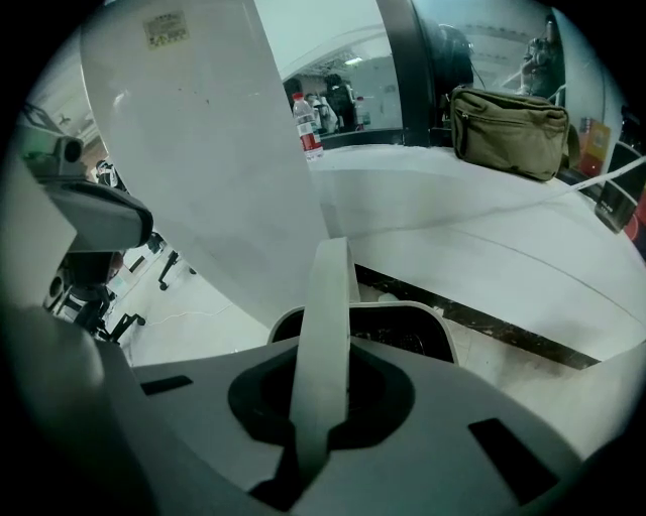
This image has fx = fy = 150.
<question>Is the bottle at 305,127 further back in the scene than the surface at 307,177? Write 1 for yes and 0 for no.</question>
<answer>1</answer>
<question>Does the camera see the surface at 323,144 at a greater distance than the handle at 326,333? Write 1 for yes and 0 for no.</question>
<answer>1</answer>
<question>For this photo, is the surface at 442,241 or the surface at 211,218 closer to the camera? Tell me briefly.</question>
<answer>the surface at 211,218</answer>
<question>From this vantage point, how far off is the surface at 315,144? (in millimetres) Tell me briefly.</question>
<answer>Roughly 421 mm from the viewpoint.</answer>
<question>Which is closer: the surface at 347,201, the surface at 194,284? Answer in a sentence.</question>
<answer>The surface at 347,201 is nearer.</answer>
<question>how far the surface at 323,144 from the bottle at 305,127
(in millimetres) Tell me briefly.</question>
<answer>Roughly 180 mm in a straight line.</answer>
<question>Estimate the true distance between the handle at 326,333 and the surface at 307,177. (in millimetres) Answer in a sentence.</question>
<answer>They're about 286 mm apart.</answer>
